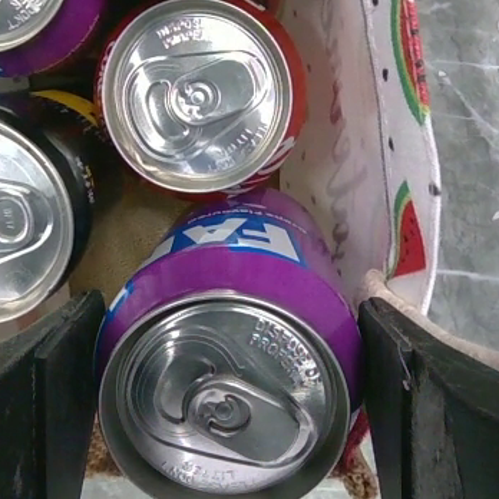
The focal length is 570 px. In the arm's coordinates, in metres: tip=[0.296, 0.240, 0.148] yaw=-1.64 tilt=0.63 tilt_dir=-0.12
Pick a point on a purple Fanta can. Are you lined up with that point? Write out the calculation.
Purple Fanta can: at (230, 354)
Spot straight below the gripper: (247, 300)
Error right in the picture ≈ -0.004 m
Error up in the picture ≈ 0.001 m
Picture right, in the arm's axes = (cos(yaw), sin(yaw)) = (cos(-1.64), sin(-1.64)) = (-0.069, -0.998)
Picture up, in the arm's axes = (-sin(yaw), cos(yaw)) = (0.998, -0.069)
Move = error right × picture right + error up × picture up = -0.004 × (-0.069, -0.998) + 0.001 × (0.998, -0.069) = (0.001, 0.004) m
Goal = tip + move = (0.296, 0.240) + (0.001, 0.004) = (0.297, 0.244) m
Distance to move = √(0.001² + 0.004²) = 0.004 m
Lined up (within 0.02 m)? 0.004 < 0.02, so yes
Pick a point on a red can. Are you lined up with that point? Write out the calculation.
Red can: at (201, 75)
Spot straight below the gripper: (247, 300)
Error right in the picture ≈ -0.013 m
Error up in the picture ≈ 0.057 m
Picture right, in the arm's axes = (cos(yaw), sin(yaw)) = (cos(-1.64), sin(-1.64)) = (-0.069, -0.998)
Picture up, in the arm's axes = (-sin(yaw), cos(yaw)) = (0.998, -0.069)
Move = error right × picture right + error up × picture up = -0.013 × (-0.069, -0.998) + 0.057 × (0.998, -0.069) = (0.058, 0.009) m
Goal = tip + move = (0.296, 0.240) + (0.058, 0.009) = (0.354, 0.249) m
Distance to move = √(0.058² + 0.009²) = 0.059 m
Lined up (within 0.02 m)? 0.059 ≥ 0.02, so no
